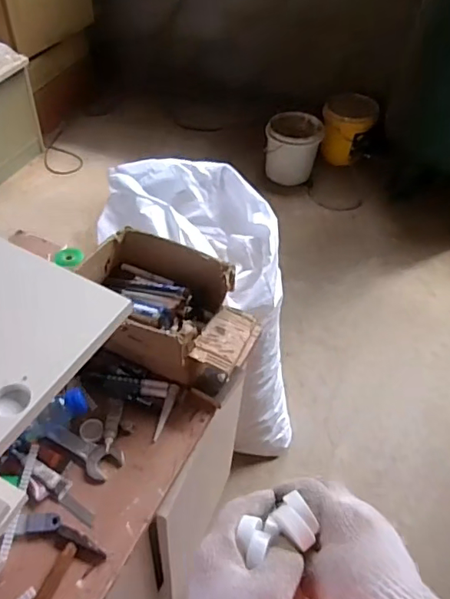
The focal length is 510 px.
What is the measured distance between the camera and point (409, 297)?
2.065 metres

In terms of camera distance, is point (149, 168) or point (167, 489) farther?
point (149, 168)

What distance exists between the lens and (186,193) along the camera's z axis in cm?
123.2

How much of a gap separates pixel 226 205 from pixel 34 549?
2.793 ft

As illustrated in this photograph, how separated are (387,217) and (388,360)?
35.02 inches

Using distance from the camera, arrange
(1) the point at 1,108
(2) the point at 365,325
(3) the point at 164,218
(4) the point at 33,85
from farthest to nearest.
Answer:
(4) the point at 33,85 > (1) the point at 1,108 > (2) the point at 365,325 > (3) the point at 164,218

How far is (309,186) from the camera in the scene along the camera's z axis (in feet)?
8.507

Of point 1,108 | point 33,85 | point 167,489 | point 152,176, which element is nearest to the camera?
point 167,489

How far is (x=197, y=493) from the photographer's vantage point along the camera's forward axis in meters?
1.270

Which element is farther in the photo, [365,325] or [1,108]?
[1,108]

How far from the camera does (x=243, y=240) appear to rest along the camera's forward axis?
115.8 cm

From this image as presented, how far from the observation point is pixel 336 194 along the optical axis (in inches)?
100.56

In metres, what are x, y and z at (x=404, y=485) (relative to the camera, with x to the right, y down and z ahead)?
(0.544, 0.575, 1.620)

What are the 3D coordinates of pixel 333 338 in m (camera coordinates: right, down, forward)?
(0.391, 0.144, 1.917)

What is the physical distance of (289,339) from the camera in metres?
1.924

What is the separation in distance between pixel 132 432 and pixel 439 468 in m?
1.234

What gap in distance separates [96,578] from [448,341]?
5.373ft

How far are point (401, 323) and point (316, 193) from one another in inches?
34.45

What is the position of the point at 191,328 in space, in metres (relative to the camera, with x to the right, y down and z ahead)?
(-0.053, 0.044, 0.770)

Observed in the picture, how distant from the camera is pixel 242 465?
1496 millimetres

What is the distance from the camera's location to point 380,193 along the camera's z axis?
2497 millimetres

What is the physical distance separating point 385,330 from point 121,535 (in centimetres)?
147.7
